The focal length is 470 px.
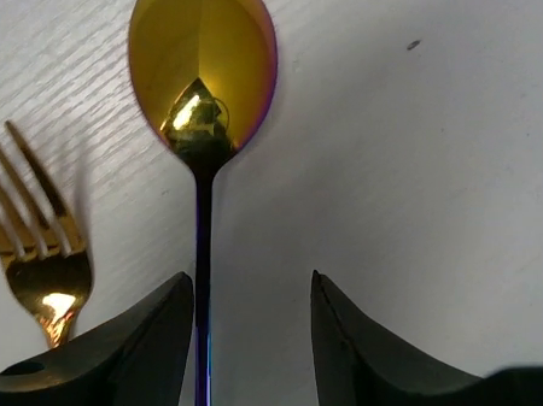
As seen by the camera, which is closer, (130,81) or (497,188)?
(130,81)

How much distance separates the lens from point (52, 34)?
0.442 ft

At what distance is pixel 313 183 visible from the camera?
0.149 meters

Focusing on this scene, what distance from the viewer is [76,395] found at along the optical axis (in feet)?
0.195

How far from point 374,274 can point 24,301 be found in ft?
0.370

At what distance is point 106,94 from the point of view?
139 mm

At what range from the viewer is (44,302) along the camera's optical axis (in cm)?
14.6

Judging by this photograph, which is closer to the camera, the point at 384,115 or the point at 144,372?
the point at 144,372

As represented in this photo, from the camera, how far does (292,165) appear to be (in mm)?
148

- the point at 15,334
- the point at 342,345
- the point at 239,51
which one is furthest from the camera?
the point at 15,334

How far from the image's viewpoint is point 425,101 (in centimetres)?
14.7

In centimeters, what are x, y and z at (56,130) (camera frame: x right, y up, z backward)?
(-6.3, 2.1, -14.0)

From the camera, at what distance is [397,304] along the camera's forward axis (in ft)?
0.525

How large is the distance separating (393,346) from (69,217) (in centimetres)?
10.4

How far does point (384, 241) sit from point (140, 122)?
3.36 inches

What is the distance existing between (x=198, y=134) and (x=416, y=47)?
0.070 meters

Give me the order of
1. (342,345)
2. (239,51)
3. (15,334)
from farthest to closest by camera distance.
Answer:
(15,334) > (239,51) > (342,345)

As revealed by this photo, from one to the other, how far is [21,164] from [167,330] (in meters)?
0.072

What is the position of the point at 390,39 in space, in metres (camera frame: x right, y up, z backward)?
(0.035, 0.048, -0.143)

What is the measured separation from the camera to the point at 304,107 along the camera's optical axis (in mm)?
145

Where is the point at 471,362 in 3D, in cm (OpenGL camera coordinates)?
(7.3, -5.8, -16.7)

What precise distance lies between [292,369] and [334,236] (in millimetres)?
50

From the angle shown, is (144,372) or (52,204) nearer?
(144,372)
